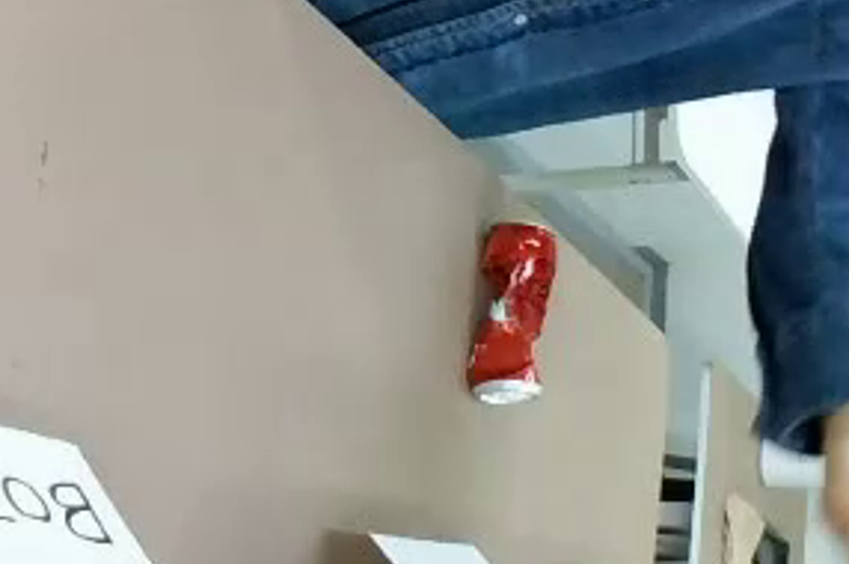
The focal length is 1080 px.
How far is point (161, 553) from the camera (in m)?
0.512
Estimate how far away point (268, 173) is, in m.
0.588
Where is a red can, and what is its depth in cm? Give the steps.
Position in the image: (520, 253)
Opposite edges: (503, 401), (523, 224)
Size in pixels = sqrt((523 - 503)^2 + (401 - 224)^2) = 178 px
Physical size: about 13.1 cm
Depth = focal length * physical size / size in pixels = 1080 * 13.1 / 178 = 79.5 cm
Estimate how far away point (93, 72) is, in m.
0.477
